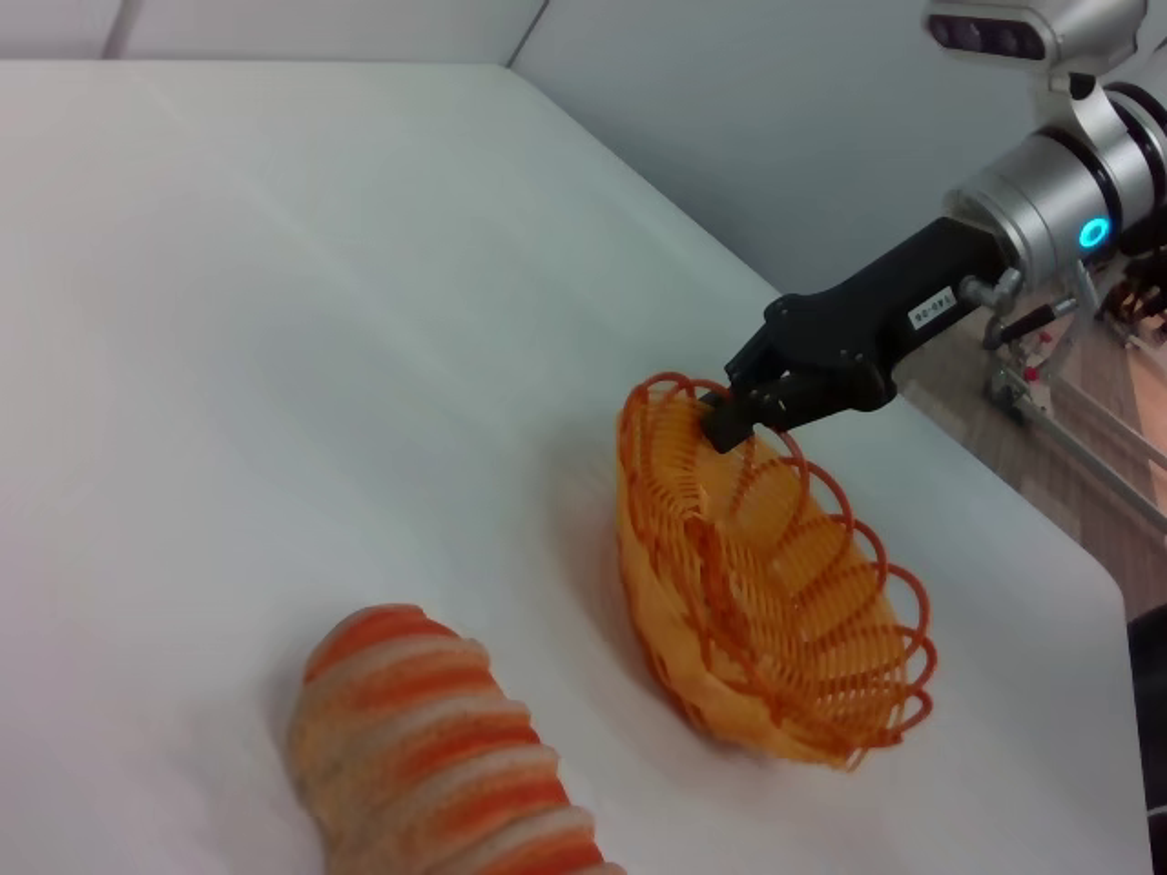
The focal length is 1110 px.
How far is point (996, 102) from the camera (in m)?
0.739
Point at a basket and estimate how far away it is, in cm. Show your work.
Location: (772, 633)
Opposite edges: (619, 431), (884, 746)
Apparent size = √((884 − 619)² + (746 − 431)²) = 412 px
Real size ≈ 14.6 cm
Distance = focal length × real size ÷ apparent size = 1110 × 14.6 ÷ 412 = 39.3 cm
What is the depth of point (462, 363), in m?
0.471
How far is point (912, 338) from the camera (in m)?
0.428
